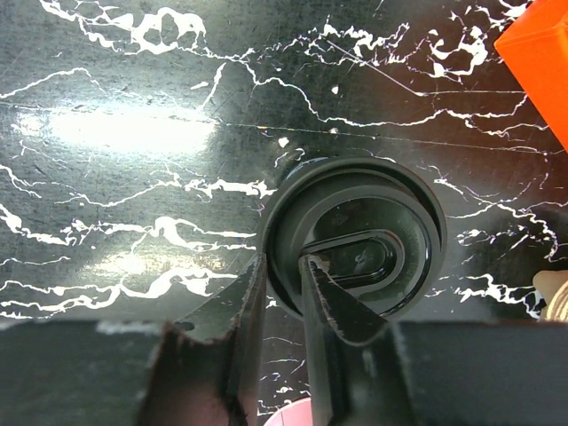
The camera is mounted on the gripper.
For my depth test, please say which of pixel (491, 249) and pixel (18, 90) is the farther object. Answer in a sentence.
My answer is pixel (491, 249).

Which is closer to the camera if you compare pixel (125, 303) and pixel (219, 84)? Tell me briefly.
Closer: pixel (219, 84)

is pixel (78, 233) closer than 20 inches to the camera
yes

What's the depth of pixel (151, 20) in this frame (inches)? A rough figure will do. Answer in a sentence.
I'd say 8 inches.

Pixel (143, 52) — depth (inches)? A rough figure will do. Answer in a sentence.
The camera is 8 inches from pixel (143, 52).

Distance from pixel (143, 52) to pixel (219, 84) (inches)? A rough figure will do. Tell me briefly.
2 inches

